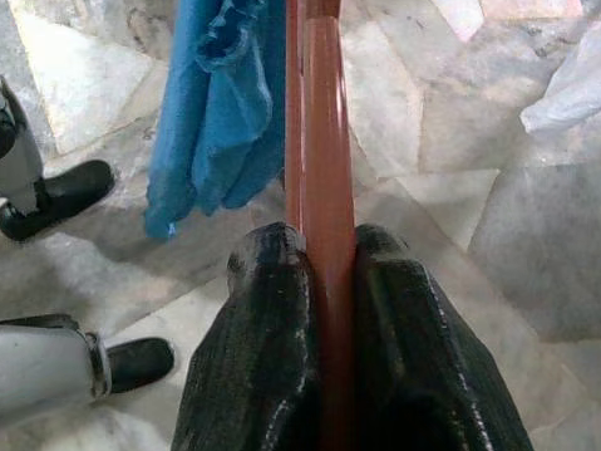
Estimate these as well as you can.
Input: Depth reading at the point at (511, 151)? Use centimetres.
Output: 85.8
Input: So is the point at (44, 145) further from the camera than 150 cm, would you say? (yes/no)
Output: No
Input: Is the point at (482, 101) out past 40 cm from the camera? (yes/no)
Output: Yes
